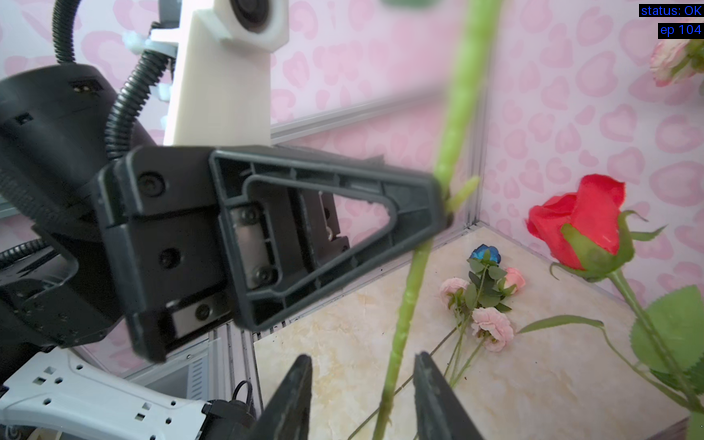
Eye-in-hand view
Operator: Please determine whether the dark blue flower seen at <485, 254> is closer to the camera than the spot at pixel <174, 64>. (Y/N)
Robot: N
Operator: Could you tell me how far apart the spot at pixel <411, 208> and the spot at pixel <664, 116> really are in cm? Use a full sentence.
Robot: The spot at pixel <664, 116> lies at a distance from the spot at pixel <411, 208> of about 62.9 cm.
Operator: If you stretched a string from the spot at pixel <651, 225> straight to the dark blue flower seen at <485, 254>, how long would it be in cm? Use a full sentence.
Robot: The spot at pixel <651, 225> and the dark blue flower seen at <485, 254> sit about 29.3 cm from each other.
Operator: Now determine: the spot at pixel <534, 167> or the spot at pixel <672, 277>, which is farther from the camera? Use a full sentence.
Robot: Of the spot at pixel <534, 167> and the spot at pixel <672, 277>, the more remote from the camera is the spot at pixel <534, 167>.
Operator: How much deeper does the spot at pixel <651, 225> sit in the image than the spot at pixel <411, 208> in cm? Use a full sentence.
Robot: The front-to-back separation from the spot at pixel <411, 208> back to the spot at pixel <651, 225> is 40.5 cm.
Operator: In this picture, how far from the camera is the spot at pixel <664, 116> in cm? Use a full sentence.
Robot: The distance from the camera to the spot at pixel <664, 116> is 42.5 cm.
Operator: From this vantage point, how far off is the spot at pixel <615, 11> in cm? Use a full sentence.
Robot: The range from the camera to the spot at pixel <615, 11> is 43.9 cm.
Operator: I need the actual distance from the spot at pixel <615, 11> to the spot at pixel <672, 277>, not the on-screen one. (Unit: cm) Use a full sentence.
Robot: The straight-line distance between the spot at pixel <615, 11> and the spot at pixel <672, 277> is 45.6 cm.
